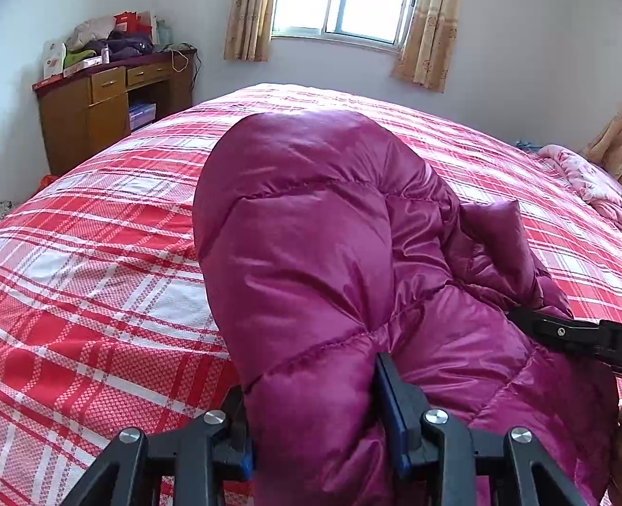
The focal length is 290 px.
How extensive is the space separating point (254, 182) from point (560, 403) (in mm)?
193

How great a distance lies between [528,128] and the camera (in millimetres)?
1667

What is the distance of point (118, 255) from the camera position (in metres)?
0.216

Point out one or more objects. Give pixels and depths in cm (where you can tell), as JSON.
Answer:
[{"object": "red-and-white plaid bed", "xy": [56, 299]}, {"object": "pink blanket", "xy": [596, 184]}, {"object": "magenta puffer jacket", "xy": [319, 252], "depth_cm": 11.0}, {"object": "cluttered wooden desk", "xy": [113, 97], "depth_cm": 118.4}]

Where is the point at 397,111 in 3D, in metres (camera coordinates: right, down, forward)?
(0.324, -0.555, 1.018)

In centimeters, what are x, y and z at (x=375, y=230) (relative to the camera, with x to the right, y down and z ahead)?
(2.9, -1.0, 13.0)

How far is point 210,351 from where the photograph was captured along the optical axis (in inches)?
6.42

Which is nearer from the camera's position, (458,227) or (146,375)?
(146,375)

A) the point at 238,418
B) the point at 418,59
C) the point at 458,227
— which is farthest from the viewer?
the point at 418,59

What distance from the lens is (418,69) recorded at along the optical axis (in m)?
1.596

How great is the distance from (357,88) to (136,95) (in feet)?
5.071

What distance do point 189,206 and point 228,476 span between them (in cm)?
27.7

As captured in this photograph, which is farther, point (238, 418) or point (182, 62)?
point (182, 62)

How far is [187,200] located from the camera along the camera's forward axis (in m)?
0.305

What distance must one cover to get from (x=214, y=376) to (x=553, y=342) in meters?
0.202

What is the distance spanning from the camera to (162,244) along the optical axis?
0.780 ft

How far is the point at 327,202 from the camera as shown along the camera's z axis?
0.403ft

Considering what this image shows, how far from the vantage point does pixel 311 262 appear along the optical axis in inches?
4.21
